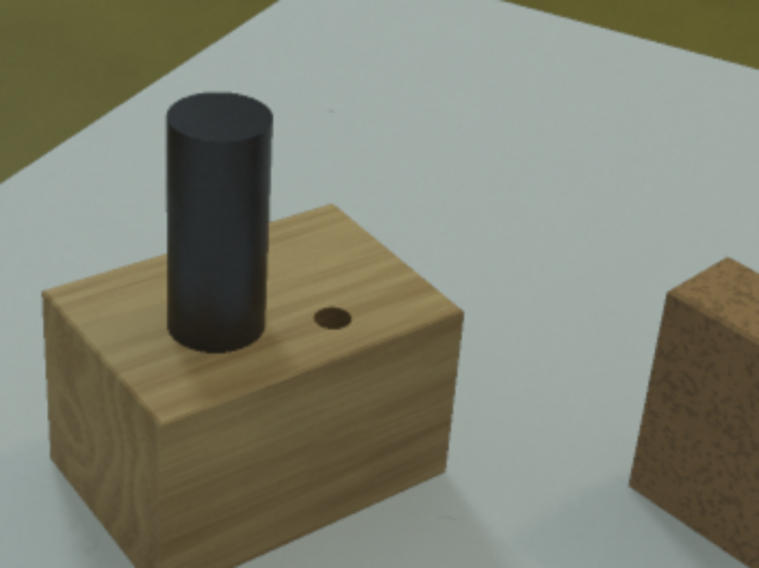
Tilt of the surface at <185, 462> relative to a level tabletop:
90°
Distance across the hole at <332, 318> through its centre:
7 millimetres
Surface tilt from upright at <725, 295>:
90°
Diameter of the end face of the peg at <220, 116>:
18 millimetres
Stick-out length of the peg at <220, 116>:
45 millimetres
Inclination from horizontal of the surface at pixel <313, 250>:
0°
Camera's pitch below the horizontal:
34°
